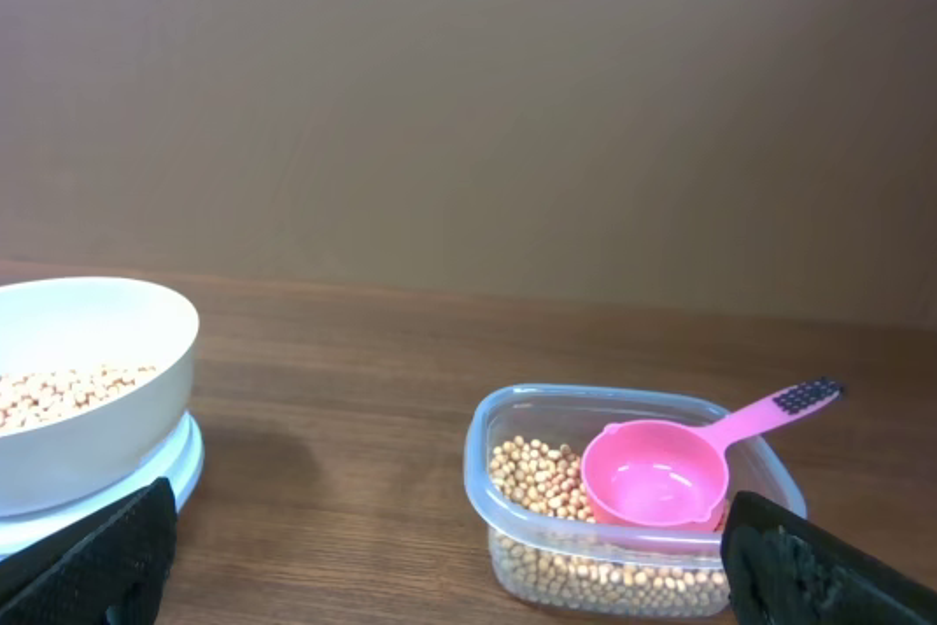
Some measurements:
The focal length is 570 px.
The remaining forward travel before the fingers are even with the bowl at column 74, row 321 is 0.26 m.
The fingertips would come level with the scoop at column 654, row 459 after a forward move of 0.19 m.
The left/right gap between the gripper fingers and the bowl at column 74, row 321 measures 0.25 m left.
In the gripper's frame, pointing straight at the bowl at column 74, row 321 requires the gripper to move down.
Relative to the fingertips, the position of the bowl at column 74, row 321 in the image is higher.
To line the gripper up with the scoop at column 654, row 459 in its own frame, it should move 0.12 m right and 0.14 m down.
